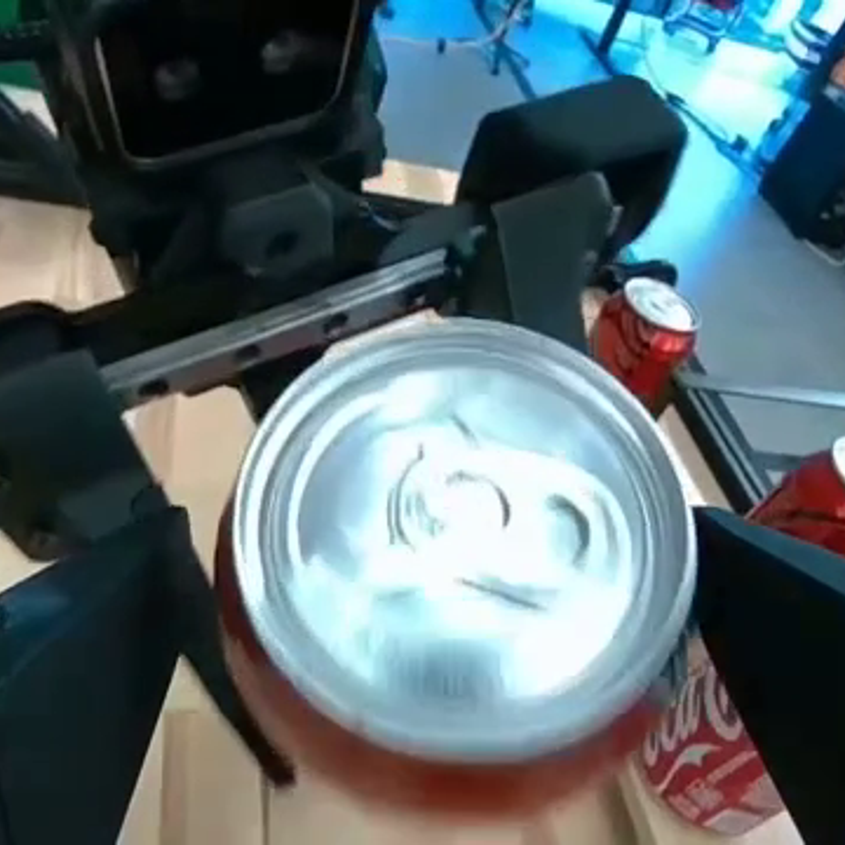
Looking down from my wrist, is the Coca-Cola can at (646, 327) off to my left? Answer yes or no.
no
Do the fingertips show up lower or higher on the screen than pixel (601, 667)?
Higher.
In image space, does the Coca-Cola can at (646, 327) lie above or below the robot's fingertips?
Above.
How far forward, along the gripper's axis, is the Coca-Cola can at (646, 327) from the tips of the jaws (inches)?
Roughly 15.2 in.
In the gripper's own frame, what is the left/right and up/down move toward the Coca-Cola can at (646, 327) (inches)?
Right by 6.3 in; down by 2.5 in.
